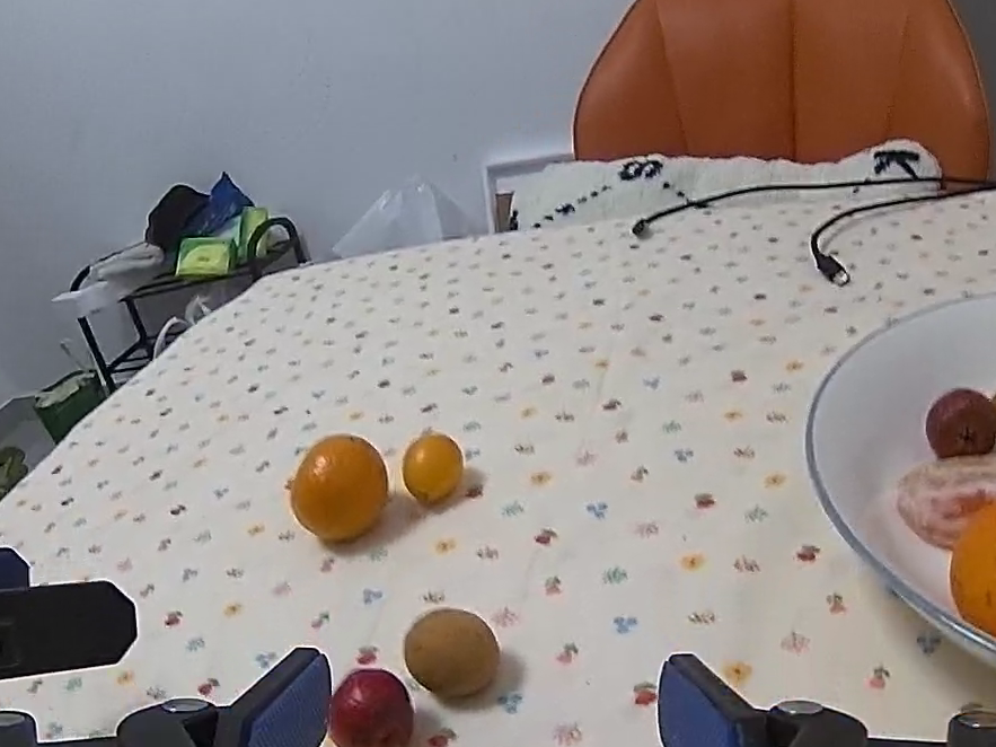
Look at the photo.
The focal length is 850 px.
In the camera image, the round brown fruit seen at 960,425 is present on which side of the yellow-green fruit seen at 452,649: left or right? Right
To find the yellow-green fruit seen at 452,649 in the image after spotting the round brown fruit seen at 960,425, should I look right or left? Left
